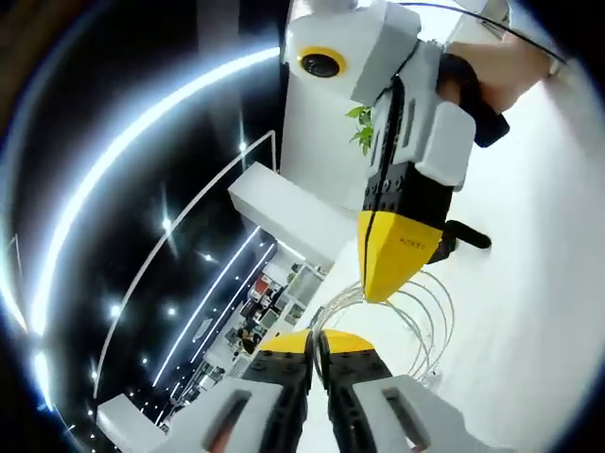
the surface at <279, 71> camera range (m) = 2.1
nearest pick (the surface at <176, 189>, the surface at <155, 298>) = surface at <176, 189>
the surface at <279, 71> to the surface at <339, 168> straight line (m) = 1.9
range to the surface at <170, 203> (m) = 2.2
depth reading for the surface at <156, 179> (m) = 1.8
